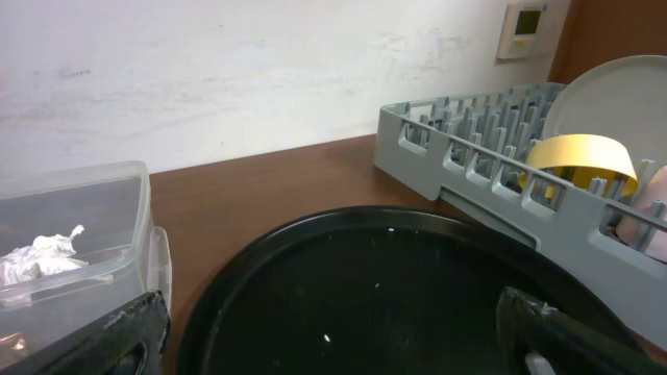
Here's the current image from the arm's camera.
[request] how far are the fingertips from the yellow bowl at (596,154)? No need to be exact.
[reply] Distance from the claw tips to the yellow bowl is estimated at 408 millimetres.
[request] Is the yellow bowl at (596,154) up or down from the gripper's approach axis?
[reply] For pointing at the yellow bowl at (596,154), the required vertical shift in the gripper's own frame is down.
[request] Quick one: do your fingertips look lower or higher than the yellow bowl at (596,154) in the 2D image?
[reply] The fingertips are lower in the 2D image.
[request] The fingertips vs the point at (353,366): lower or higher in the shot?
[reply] In the shot, the fingertips appear higher than the point at (353,366).
